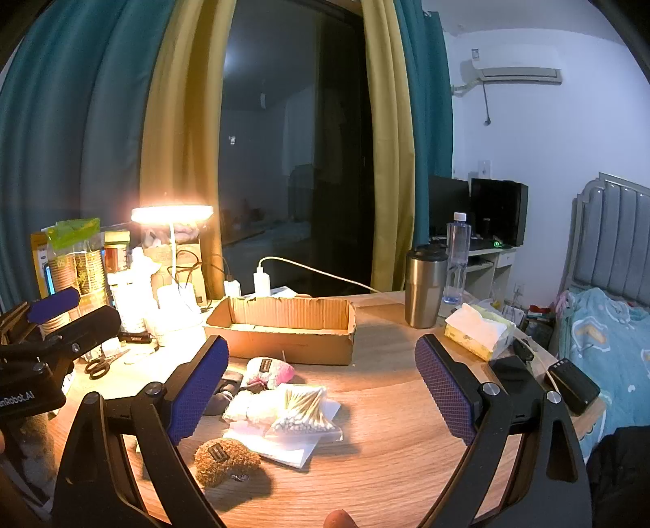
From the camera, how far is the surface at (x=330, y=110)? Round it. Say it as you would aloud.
forty-three inches
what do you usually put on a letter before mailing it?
A postage stamp
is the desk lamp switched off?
No, the lamp is lit.
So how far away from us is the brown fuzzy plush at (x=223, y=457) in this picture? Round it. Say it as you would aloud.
seven inches
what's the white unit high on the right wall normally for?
It's an air conditioner, used to cool or heat the room's air.
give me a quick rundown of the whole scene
A cluttered wooden desk sits by a dark window with teal and yellow curtains, holding an open cardboard box, small plush items, a bag of cotton swabs and a metal tumbler. Black gripper arms with purple pads reach in from the bottom and left. A bed with blue bedding and a computer setup are in the background on the right.
